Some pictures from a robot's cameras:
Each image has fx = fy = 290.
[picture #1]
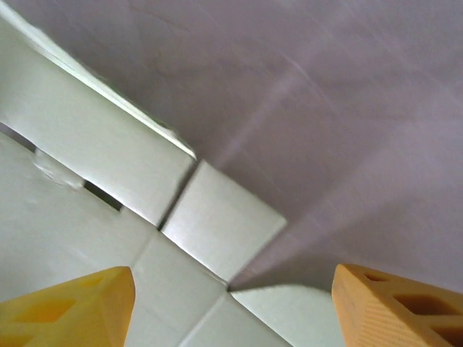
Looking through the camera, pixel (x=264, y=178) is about 0.11 m away.
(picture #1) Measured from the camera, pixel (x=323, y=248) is 0.11 m away.
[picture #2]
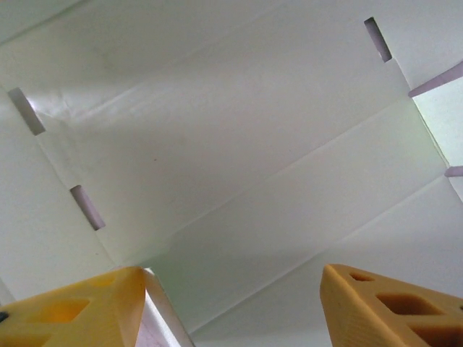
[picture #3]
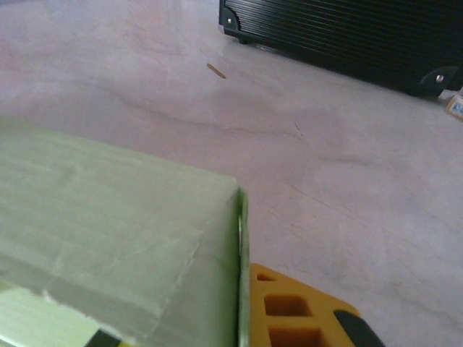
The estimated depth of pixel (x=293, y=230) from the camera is 0.19 m.
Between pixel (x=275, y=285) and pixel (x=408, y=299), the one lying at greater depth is pixel (x=408, y=299).
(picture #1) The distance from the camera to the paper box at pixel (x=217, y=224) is 0.12 m.
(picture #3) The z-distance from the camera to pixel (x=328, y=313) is 0.06 m.
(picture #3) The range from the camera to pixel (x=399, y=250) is 0.18 m.
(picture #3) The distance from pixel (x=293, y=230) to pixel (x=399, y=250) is 0.07 m.
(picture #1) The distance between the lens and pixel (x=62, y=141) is 0.12 m.
